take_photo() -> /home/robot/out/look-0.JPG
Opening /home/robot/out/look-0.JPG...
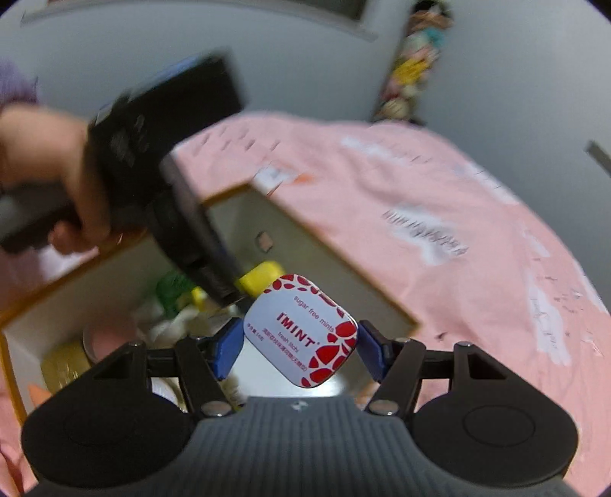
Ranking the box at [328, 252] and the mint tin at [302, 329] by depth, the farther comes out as the box.
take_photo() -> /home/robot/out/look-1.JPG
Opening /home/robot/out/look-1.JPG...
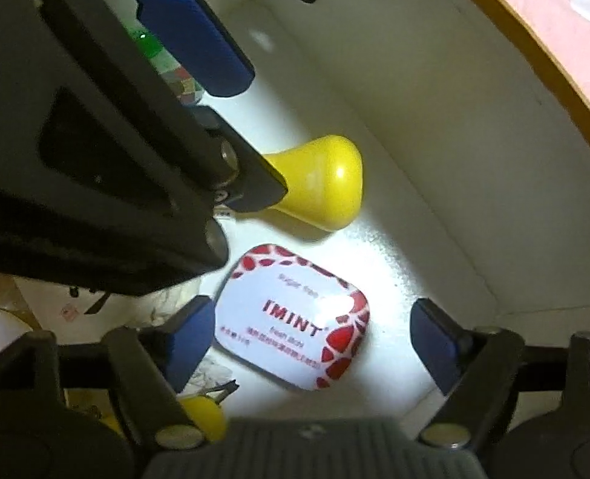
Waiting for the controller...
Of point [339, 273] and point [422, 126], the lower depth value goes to point [422, 126].
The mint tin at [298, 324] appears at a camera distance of 178 mm.
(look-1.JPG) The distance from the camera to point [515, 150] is 131 mm.
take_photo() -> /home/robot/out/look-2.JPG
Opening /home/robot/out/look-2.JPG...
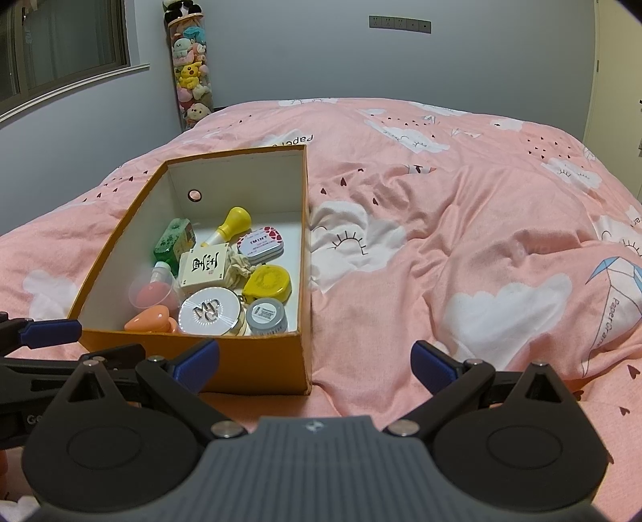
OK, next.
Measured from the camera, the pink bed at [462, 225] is 370 mm away.
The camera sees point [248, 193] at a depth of 440 mm.
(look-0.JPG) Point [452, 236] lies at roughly 475 mm from the camera.
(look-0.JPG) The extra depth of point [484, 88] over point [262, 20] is 321 mm.
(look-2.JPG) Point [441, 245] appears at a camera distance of 382 mm.
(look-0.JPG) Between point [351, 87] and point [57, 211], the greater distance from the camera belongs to point [351, 87].
